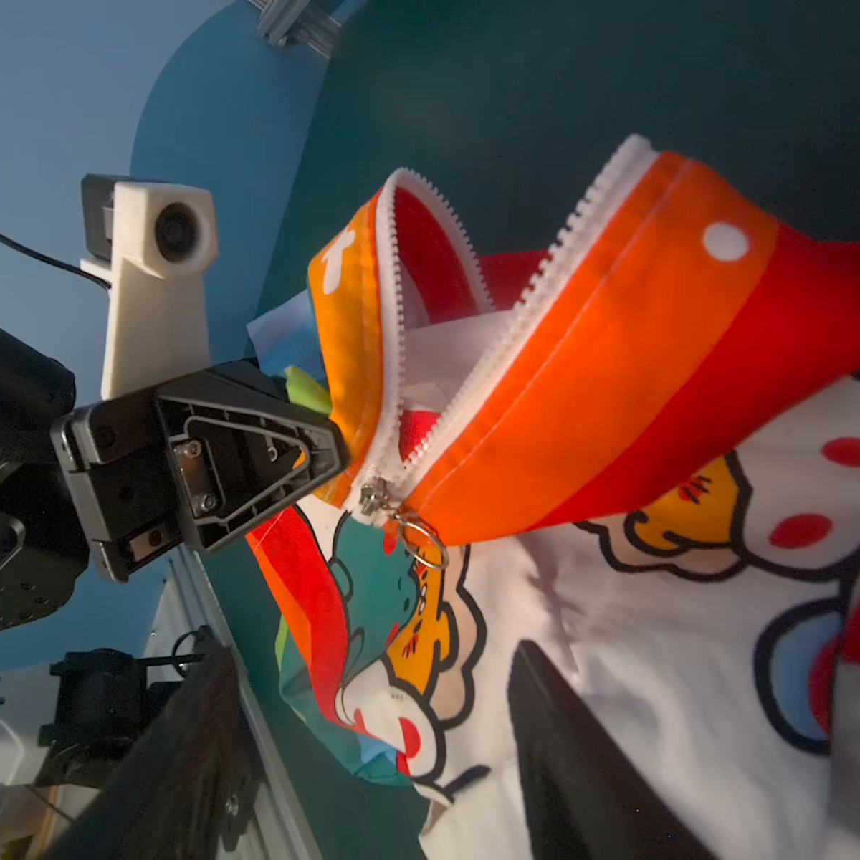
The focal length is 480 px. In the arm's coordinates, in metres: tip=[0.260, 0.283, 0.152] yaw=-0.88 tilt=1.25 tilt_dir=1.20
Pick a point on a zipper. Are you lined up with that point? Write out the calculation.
Zipper: pixel (389, 479)
Where the gripper would land, going straight down: (559, 673)
Error right in the picture: about -0.027 m
Error up in the picture: about 0.051 m
Picture right, in the arm's axes = (cos(yaw), sin(yaw)) = (cos(-0.88), sin(-0.88)) = (0.637, -0.771)
Picture up, in the arm's axes = (-sin(yaw), cos(yaw)) = (0.771, 0.637)
Move = error right * picture right + error up * picture up = -0.027 * (0.637, -0.771) + 0.051 * (0.771, 0.637) = (0.022, 0.053) m
New position = tip + move = (0.260, 0.283) + (0.022, 0.053) = (0.282, 0.336) m
Distance to move = sqrt(0.022^2 + 0.053^2) = 0.057 m
Lined up (within 0.02 m)? 0.057 >= 0.02, so no
